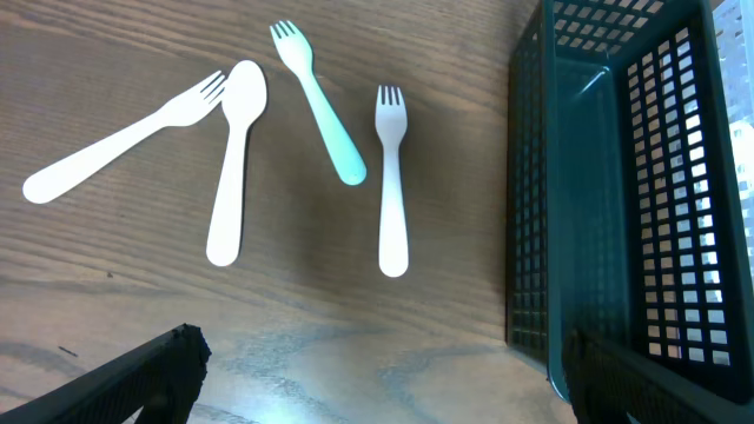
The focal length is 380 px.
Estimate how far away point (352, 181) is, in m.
0.300
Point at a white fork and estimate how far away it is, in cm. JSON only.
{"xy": [391, 118], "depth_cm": 31.5}
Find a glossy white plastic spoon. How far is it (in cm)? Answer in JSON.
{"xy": [244, 98], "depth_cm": 30.3}
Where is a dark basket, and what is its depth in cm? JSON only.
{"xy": [627, 259], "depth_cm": 31.0}
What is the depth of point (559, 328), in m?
0.210
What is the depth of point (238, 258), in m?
0.278
